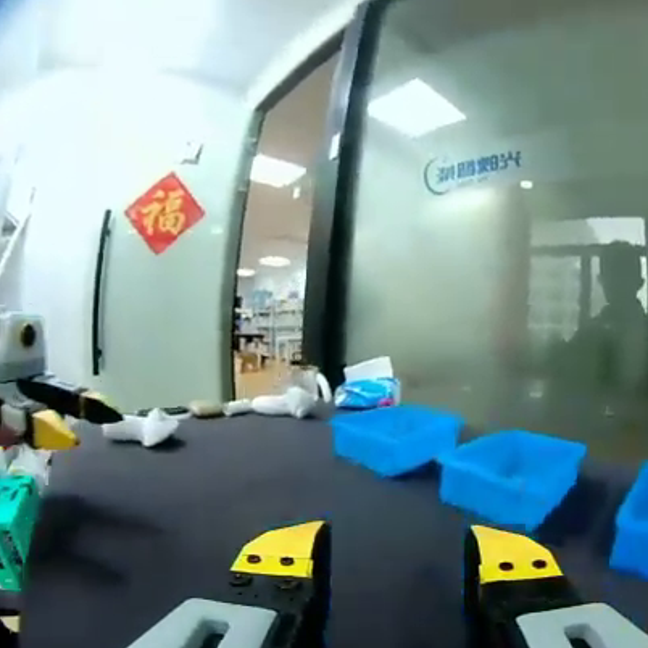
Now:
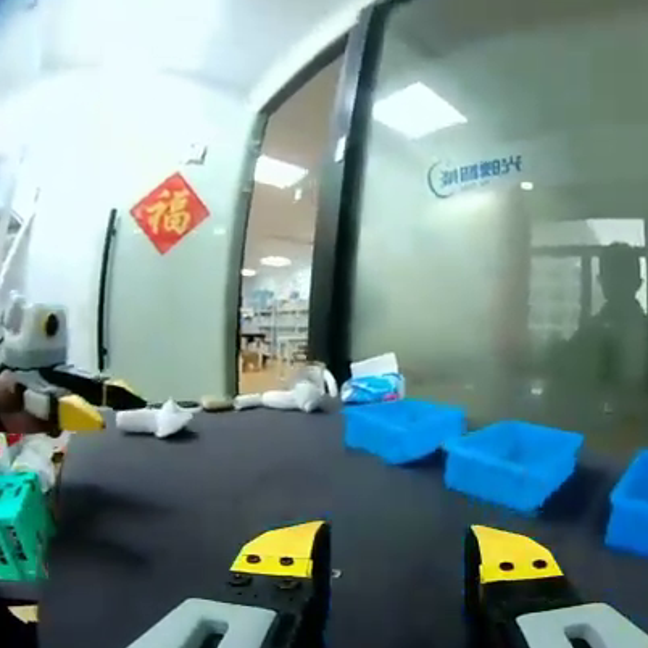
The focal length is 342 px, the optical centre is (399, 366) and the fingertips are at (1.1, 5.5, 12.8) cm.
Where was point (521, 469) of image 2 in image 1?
[519, 483]
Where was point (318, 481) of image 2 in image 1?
[308, 489]
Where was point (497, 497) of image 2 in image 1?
[493, 513]
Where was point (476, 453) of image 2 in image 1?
[472, 466]
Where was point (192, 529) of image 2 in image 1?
[181, 537]
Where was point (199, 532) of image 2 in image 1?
[189, 540]
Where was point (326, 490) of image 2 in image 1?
[317, 499]
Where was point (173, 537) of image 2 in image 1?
[161, 546]
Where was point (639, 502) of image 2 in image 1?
[645, 522]
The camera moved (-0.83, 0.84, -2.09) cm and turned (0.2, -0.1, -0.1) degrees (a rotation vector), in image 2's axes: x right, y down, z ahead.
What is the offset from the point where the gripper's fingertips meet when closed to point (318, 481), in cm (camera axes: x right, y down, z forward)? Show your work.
Same point in image 1: (308, 489)
Lens distortion: too large to triangulate
Depth ≈ 36.4 cm
Right of the camera ≈ -9.2 cm
Down from the camera ≈ 13.0 cm
Offset = (right, down, depth) − fingertips = (-9.2, 13.0, 36.4) − (1.1, 5.5, 12.8) = (-10.3, 7.5, 23.6) cm
If I closed now, would that point be between the fingertips? no
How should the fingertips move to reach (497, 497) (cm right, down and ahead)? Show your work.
Same point in image 1: (493, 513)
Lens distortion: too large to triangulate
Depth ≈ 32.3 cm
Right of the camera ≈ 10.0 cm
Down from the camera ≈ 13.4 cm
Offset = (right, down, depth) − fingertips = (10.0, 13.4, 32.3) − (1.1, 5.5, 12.8) = (8.9, 7.9, 19.5) cm
If I closed now, would that point be between the fingertips? no
